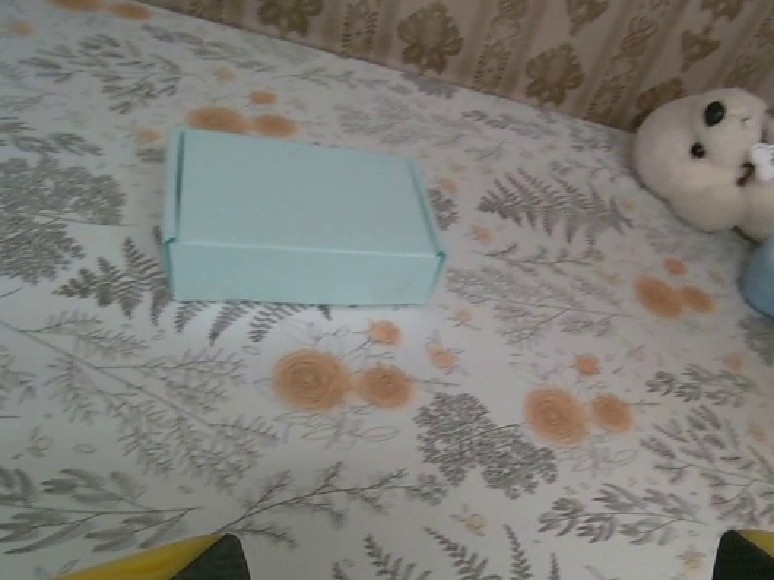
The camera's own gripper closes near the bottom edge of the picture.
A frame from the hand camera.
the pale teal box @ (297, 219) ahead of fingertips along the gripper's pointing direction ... 25 cm
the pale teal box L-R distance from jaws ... Left: 10 cm
